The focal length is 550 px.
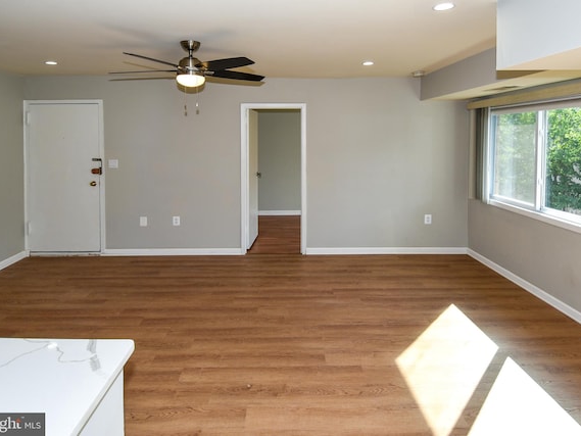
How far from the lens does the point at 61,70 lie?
20.4 feet

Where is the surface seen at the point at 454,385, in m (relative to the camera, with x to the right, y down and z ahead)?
(0.95, 0.97, 3.19)

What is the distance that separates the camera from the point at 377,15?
364 centimetres

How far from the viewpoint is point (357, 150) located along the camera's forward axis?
687 cm

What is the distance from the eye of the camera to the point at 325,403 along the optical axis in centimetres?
296

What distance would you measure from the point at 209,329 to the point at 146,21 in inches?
88.3

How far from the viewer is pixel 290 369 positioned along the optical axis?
342 centimetres

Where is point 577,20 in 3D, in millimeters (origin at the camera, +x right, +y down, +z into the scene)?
(1362, -935, 2607)

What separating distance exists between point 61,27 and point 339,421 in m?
3.28

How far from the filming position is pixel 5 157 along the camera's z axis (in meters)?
6.31

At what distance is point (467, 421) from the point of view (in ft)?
9.07

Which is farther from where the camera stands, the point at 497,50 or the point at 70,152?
the point at 70,152

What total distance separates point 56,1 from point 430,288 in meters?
3.93

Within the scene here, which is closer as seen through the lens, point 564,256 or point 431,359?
point 431,359

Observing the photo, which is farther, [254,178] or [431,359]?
[254,178]

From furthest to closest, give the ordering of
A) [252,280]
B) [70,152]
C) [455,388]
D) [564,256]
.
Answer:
[70,152] → [252,280] → [564,256] → [455,388]

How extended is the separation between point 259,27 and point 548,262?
3.16 metres

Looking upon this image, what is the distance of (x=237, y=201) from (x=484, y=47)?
11.3ft

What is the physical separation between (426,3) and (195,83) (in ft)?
6.41

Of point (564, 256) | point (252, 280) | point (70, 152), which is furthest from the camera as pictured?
point (70, 152)

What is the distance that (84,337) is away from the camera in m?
3.98

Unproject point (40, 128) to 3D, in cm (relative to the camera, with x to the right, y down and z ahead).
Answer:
(-302, -109, 676)

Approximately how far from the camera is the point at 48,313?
4598 millimetres
